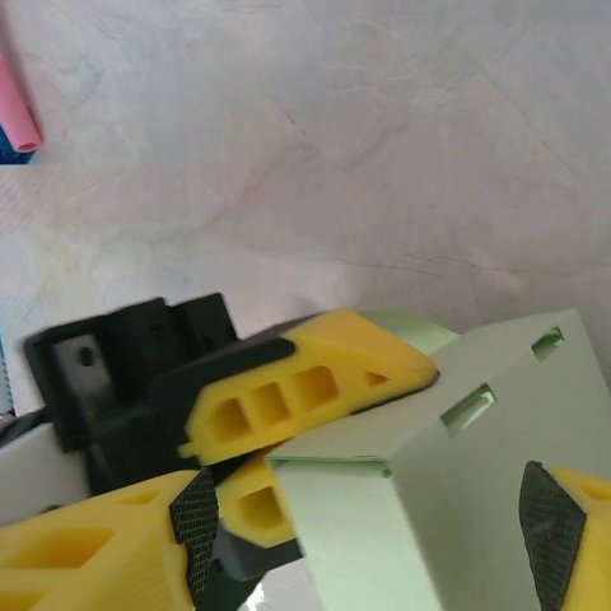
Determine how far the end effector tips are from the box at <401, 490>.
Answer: 0.7 cm
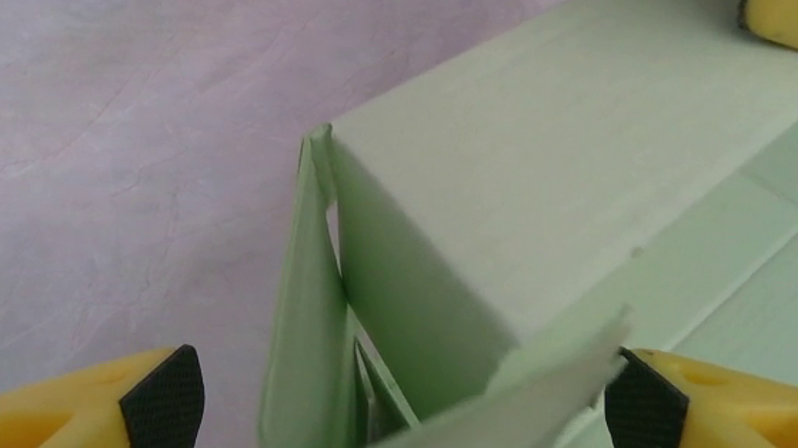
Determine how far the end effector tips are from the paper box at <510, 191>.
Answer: 4.2 cm
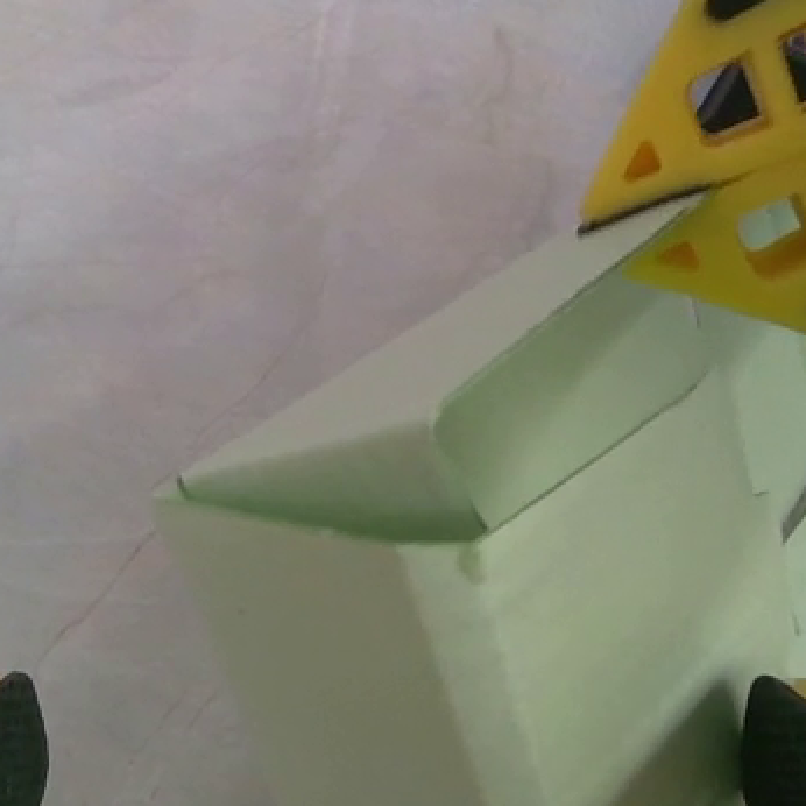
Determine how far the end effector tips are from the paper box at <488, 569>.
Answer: 2.8 cm
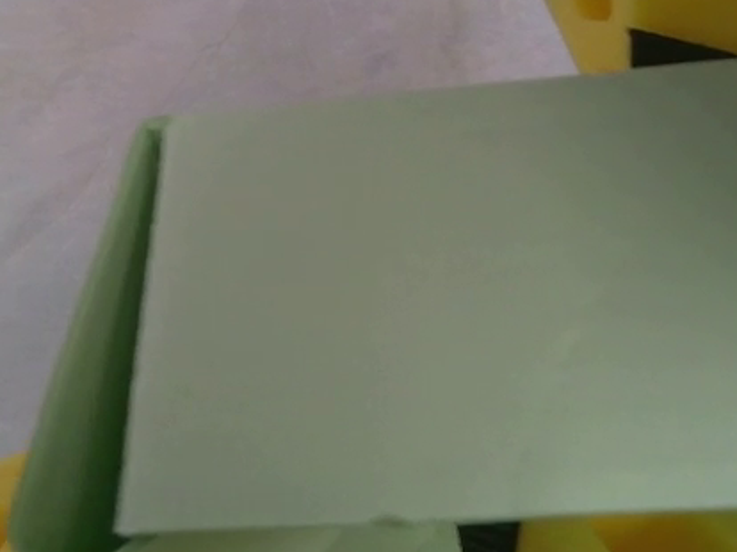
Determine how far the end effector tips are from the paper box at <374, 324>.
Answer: 4.6 cm
